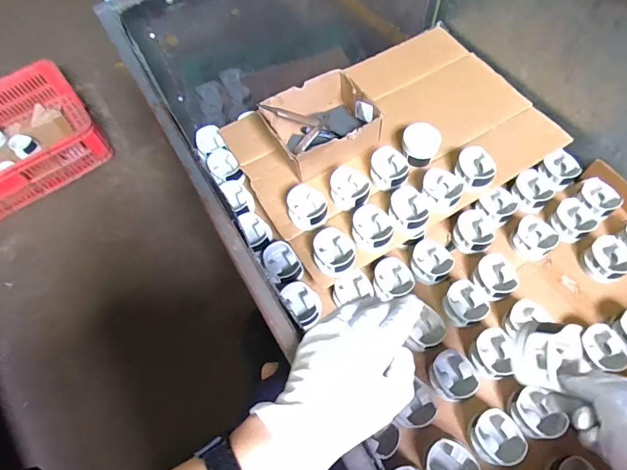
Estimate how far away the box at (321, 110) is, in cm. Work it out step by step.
Opposite edges: (276, 142), (367, 97)
True span: about 21.6 cm
Apparent span = sqrt((367 - 276)^2 + (142 - 97)^2) = 102 px
Focal length: about 400 px
Distance from the camera = focal length * true span / apparent span = 400 * 21.6 / 102 = 84.7 cm
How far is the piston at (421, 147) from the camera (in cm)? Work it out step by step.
Opposite edges: (421, 121), (421, 167)
True span: about 9.5 cm
Apparent span = 167 - 121 = 46 px
Distance from the camera = focal length * true span / apparent span = 400 * 9.5 / 46 = 82.6 cm
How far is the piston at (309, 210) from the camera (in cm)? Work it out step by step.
Opposite edges: (305, 183), (305, 231)
True span: about 9.3 cm
Apparent span = 231 - 183 = 48 px
Distance from the camera = focal length * true span / apparent span = 400 * 9.3 / 48 = 77.5 cm
